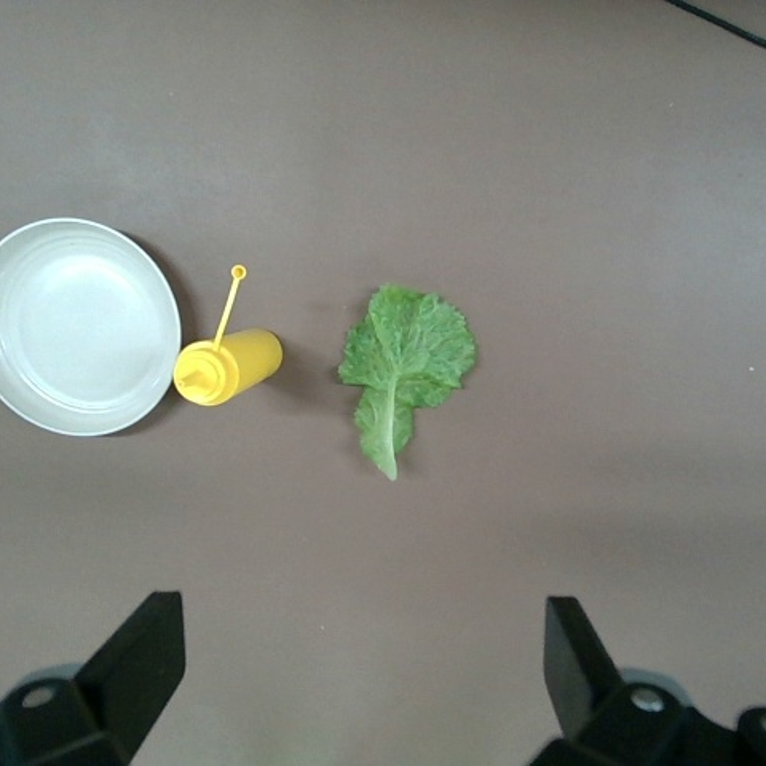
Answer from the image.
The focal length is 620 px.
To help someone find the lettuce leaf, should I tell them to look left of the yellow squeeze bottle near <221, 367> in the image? no
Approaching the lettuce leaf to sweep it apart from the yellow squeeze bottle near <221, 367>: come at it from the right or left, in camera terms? left
